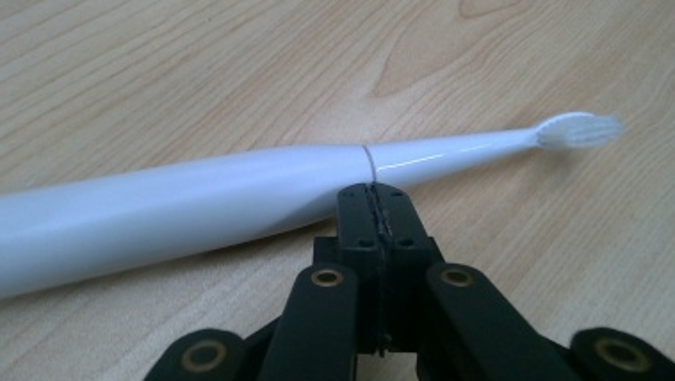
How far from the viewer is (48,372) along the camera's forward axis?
0.096m

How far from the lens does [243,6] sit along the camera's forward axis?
0.149 metres

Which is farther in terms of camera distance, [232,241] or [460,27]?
[460,27]

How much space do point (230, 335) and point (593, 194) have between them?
13.2 cm

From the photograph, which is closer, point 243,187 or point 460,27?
point 243,187

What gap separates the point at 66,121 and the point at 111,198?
47 millimetres

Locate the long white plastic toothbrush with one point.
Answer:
[218, 202]

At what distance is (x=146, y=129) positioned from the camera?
12.5 cm

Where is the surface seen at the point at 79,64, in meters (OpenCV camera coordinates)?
(-0.089, -0.043, 0.131)

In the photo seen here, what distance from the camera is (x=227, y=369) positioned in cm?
5.4

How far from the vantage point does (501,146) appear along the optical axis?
0.126 m

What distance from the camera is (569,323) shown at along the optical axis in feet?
0.385

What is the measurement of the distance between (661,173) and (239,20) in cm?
16.6

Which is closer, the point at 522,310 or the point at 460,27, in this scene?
the point at 522,310

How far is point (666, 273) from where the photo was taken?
12.8cm

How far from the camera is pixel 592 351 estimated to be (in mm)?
57

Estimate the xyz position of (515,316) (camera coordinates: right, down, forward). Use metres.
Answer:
(0.028, 0.020, 0.061)

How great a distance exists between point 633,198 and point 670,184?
0.018 metres
